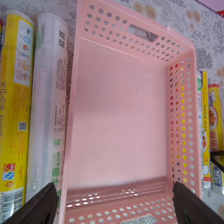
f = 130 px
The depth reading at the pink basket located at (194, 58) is 26.9 centimetres.
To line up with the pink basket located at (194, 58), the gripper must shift right.
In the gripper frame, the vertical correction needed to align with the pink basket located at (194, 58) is 7.0 centimetres up.
